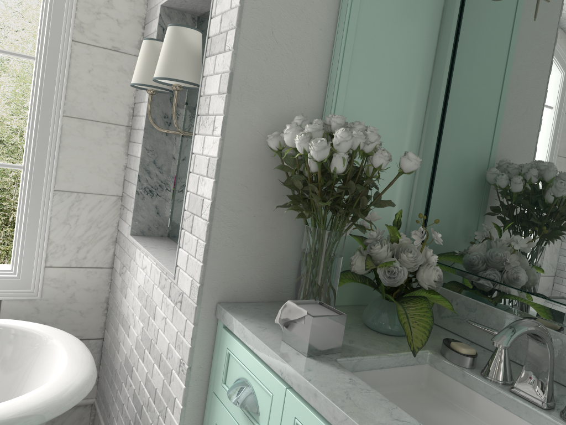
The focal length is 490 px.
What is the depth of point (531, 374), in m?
1.101
